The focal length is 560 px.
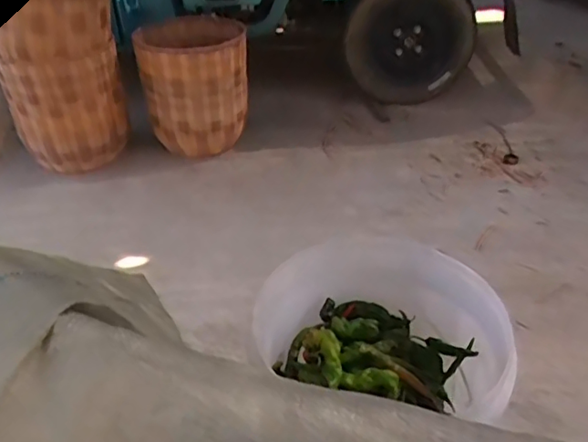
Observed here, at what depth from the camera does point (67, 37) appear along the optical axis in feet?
4.76

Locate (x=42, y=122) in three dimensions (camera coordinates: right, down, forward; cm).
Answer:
(-69.9, -27.2, 155.7)

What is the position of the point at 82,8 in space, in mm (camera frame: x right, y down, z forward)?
(-543, -544, 1441)

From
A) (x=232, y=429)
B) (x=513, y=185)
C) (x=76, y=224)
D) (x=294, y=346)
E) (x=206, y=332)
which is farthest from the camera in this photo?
(x=513, y=185)

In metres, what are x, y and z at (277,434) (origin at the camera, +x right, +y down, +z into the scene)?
(-0.011, 0.144, 0.381)

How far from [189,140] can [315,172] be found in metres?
0.41

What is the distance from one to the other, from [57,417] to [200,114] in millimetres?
1369

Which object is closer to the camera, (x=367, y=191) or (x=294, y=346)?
(x=294, y=346)

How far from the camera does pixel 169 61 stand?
154.9 centimetres

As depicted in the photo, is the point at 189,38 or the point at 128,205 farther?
the point at 189,38

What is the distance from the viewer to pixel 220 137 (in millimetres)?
1754

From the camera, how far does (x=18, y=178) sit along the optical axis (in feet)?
5.69

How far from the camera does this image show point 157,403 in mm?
382

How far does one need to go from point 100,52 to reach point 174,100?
234 millimetres

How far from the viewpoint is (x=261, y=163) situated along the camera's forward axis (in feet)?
5.67

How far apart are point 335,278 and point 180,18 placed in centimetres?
133.1

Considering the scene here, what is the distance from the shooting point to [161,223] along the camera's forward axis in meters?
1.45

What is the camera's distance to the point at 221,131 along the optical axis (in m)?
1.74

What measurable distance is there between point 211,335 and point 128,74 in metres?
1.05

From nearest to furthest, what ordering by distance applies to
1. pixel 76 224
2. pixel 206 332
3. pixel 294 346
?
pixel 294 346 → pixel 206 332 → pixel 76 224

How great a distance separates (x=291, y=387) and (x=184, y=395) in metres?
0.08

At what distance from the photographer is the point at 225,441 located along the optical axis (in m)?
0.38

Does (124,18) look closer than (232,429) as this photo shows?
No
